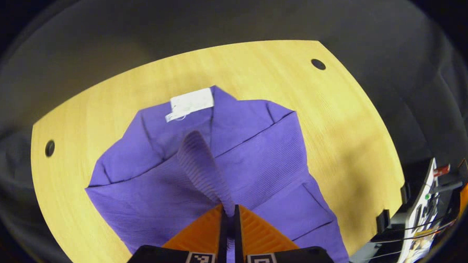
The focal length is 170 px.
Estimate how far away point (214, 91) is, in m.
0.362
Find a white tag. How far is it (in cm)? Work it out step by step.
Location: (191, 103)
Edges: (171, 109), (213, 97)
Size in pixels = √((213 − 171)² + (109 − 97)²) = 44 px
Real size ≈ 9.5 cm
Distance from the camera = focal length × real size ÷ size in pixels = 170 × 9.5 ÷ 44 = 36.7 cm
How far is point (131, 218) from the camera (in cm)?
25.4
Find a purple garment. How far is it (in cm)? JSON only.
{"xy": [258, 158], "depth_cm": 31.5}
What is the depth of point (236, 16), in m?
0.291
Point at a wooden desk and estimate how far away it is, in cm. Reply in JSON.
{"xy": [357, 122], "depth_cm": 38.8}
